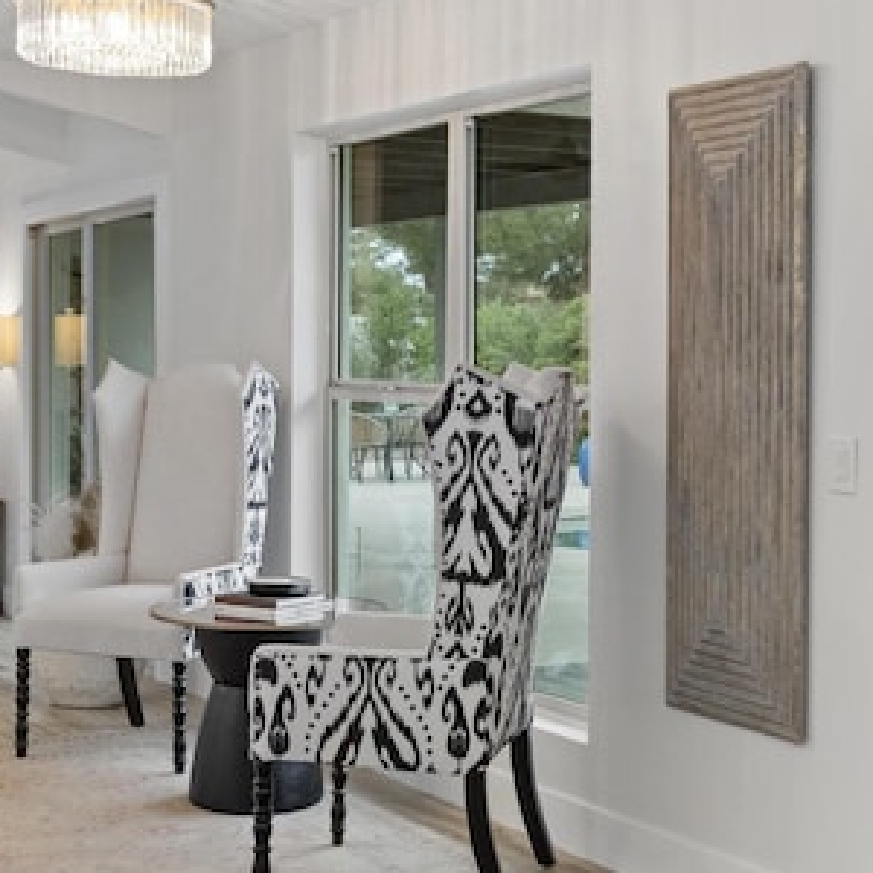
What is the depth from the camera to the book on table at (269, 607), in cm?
442.6
